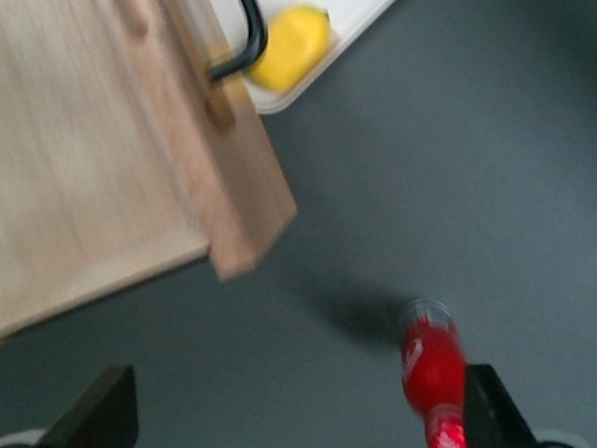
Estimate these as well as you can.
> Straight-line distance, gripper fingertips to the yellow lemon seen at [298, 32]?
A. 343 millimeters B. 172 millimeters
A
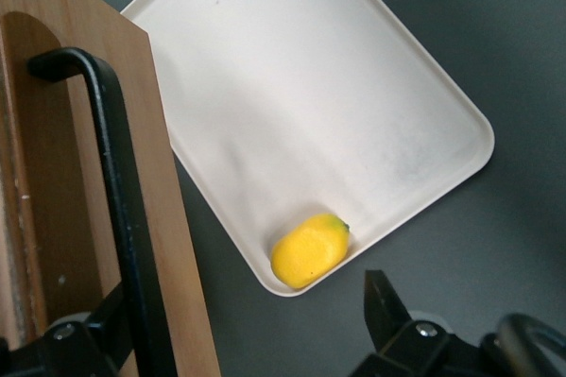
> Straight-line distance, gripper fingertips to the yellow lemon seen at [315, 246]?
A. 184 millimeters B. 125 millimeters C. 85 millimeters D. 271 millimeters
A
